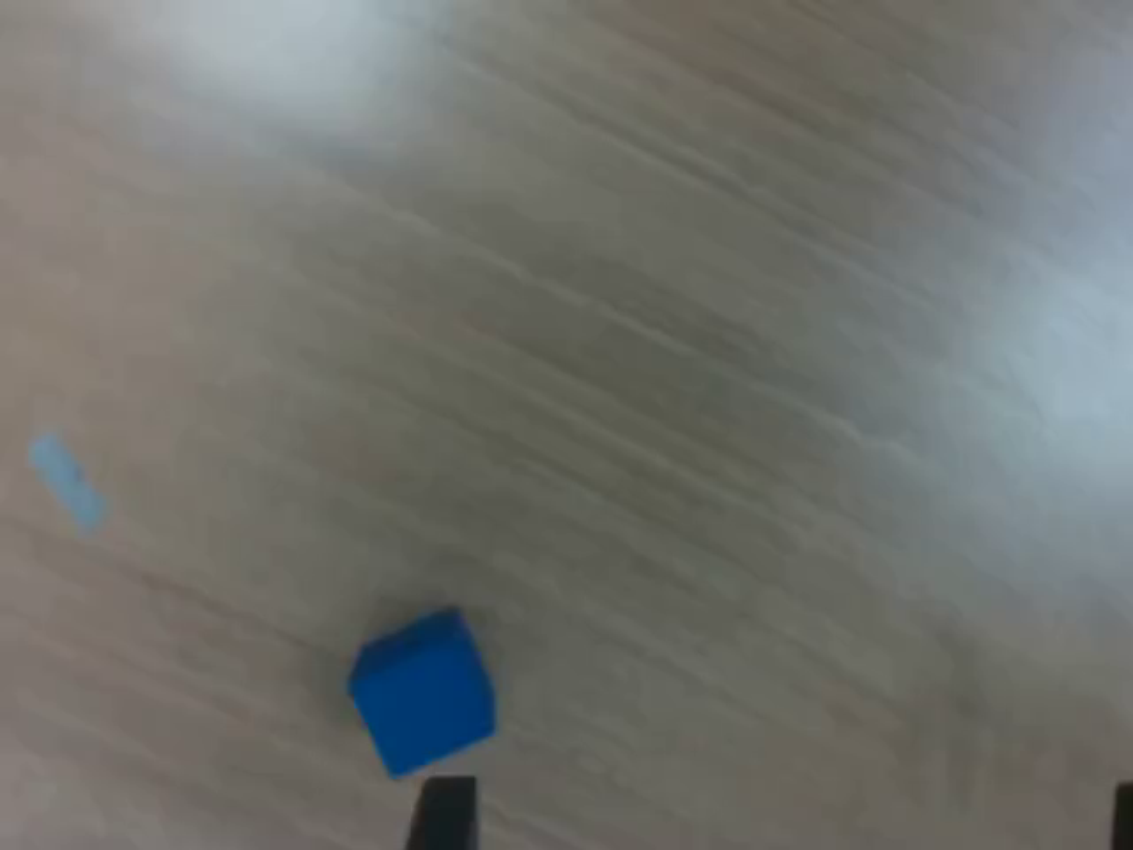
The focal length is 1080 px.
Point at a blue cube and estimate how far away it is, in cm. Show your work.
Pixel: (422, 695)
Edge pixels: (396, 632), (452, 753)
Size in pixels = sqrt((452 - 396)^2 + (753 - 632)^2) = 133 px
Actual size: about 3.1 cm
Depth = focal length * actual size / size in pixels = 1080 * 3.1 / 133 = 25.2 cm
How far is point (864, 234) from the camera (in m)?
0.259
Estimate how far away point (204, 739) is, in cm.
26.6
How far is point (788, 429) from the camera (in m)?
0.264
